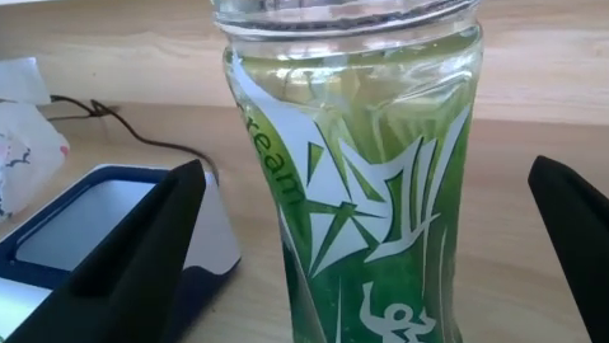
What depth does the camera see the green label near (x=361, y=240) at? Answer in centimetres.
10.6 centimetres
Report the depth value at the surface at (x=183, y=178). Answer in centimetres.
11.1 centimetres
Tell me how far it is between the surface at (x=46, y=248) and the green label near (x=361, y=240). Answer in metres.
0.183 metres
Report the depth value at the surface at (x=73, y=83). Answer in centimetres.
72.2 centimetres
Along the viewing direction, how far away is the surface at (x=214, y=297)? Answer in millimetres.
250 millimetres
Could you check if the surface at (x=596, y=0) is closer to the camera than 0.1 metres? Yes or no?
no
